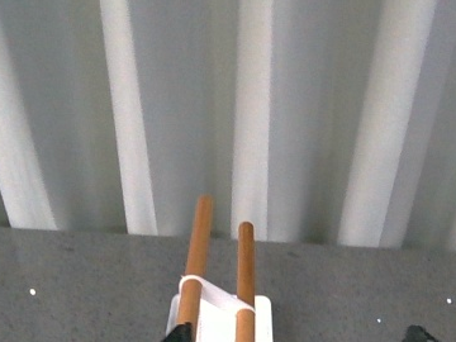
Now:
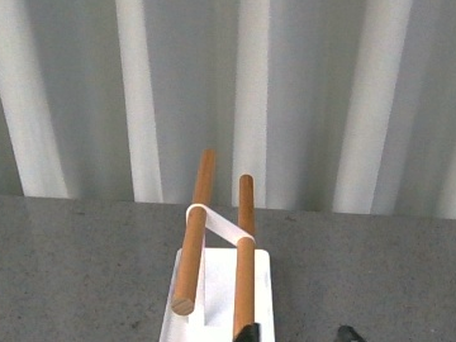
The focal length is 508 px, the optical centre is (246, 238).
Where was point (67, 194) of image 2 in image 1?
[55, 225]
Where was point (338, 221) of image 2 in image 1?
[344, 256]
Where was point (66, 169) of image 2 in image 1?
[54, 200]
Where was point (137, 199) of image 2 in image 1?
[130, 231]
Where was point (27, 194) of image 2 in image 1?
[13, 225]
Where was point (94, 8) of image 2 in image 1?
[79, 31]
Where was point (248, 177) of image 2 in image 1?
[248, 225]
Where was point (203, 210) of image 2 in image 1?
[198, 283]
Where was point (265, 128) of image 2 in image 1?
[266, 161]
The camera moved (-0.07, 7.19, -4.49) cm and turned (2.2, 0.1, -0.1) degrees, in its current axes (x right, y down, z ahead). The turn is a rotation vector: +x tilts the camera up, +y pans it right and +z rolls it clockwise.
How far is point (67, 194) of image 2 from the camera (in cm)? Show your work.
Same point in image 1: (55, 225)
Lens distortion: small
With the camera's turn undone = (55, 225) rotated by (-2.2, -0.1, 0.1) degrees = (54, 244)
Disparity in y = 244 − 194 = 50 px
Pixels from centre = 244 − 238 = 6 px
Depth = (focal length × move down − pixels from centre × move ahead) / disparity = (508 × 7.19 − 6 × (-4.49)) / 50 = (3652.52 − (-26.94)) / 50 = 3679.46 / 50 = 73.6 cm
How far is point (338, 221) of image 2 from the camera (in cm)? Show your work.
Same point in image 1: (344, 256)
Lens distortion: small
With the camera's turn undone = (344, 256) rotated by (-2.2, -0.1, 0.1) degrees = (343, 276)
Disparity in y = 276 − 221 = 55 px
Pixels from centre = 276 − 238 = 38 px
Depth = (focal length × move down − pixels from centre × move ahead) / disparity = (508 × 7.19 − 38 × (-4.49)) / 55 = (3652.52 − (-170.62)) / 55 = 3823.14 / 55 = 69.5 cm
